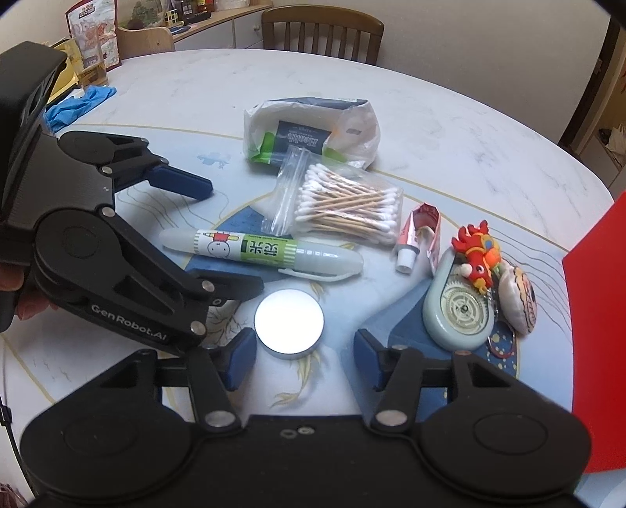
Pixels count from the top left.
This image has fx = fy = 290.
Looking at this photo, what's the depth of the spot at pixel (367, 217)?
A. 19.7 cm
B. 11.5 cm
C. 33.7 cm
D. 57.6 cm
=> A
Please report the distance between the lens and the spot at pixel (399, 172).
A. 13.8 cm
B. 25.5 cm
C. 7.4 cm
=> B
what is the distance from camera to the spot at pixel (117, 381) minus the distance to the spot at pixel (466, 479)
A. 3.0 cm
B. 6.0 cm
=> A
